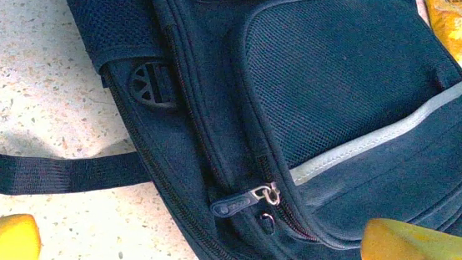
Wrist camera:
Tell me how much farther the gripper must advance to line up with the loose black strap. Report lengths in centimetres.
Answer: 11.5 centimetres more.
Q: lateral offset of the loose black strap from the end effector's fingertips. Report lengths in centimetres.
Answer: Probably 10.2 centimetres left.
